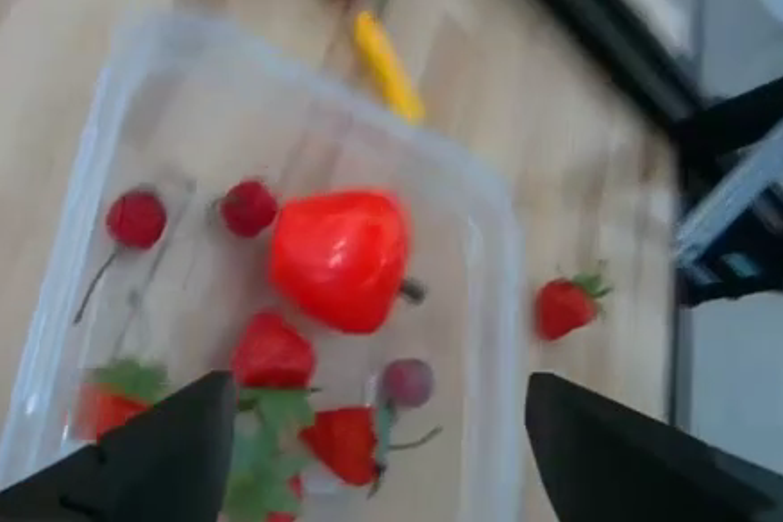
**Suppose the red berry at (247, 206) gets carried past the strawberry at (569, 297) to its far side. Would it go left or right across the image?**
right

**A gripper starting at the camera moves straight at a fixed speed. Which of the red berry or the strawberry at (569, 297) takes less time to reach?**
the red berry

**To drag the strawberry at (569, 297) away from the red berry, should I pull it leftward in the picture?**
no

